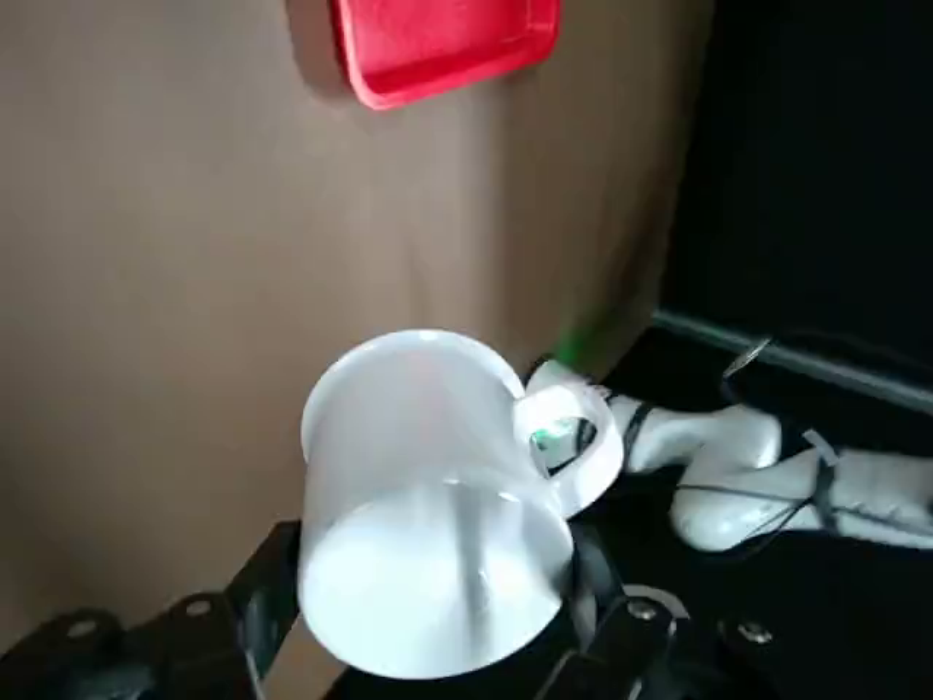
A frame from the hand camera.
Would a ruler show the white cup as wider than 14 centimetres? Write 1 for yes and 0 for no.
0
Let me check the distance from the red tray located at column 410, row 50 to the white cup located at column 439, row 546. Use centimetres. Tell me briefly.
Around 50.2 centimetres.
